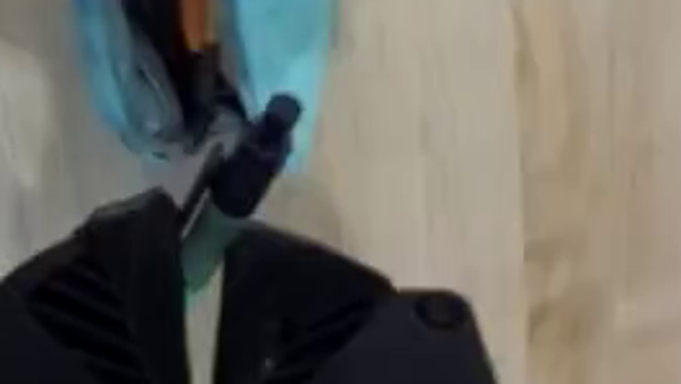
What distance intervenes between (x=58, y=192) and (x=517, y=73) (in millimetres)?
217

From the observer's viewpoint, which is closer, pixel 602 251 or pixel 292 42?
pixel 292 42

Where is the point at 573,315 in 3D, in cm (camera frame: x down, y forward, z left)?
(6.2, 49.6, -11.4)

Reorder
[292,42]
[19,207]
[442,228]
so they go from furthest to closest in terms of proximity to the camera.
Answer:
[442,228], [19,207], [292,42]

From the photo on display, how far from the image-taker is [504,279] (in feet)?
1.575

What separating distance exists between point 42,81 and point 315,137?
0.125 meters

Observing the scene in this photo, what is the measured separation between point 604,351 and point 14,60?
327 millimetres

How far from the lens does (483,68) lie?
44.8cm

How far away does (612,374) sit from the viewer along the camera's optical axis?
513 mm

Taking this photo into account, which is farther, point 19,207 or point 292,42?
point 19,207

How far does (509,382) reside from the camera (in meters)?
0.497

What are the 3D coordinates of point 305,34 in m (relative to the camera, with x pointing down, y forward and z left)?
(-0.058, 0.350, 0.013)

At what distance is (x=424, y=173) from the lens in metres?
0.453

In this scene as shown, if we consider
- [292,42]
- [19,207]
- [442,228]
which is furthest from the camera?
[442,228]

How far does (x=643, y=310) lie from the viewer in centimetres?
50.7

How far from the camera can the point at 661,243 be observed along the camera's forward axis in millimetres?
499

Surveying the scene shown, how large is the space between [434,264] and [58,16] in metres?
0.213

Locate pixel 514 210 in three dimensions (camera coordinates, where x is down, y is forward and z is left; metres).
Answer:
(0.008, 0.471, -0.081)

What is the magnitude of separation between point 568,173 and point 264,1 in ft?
0.685

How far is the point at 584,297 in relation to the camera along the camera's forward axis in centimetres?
49.5

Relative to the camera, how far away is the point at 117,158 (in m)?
0.411

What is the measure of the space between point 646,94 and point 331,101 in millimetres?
153
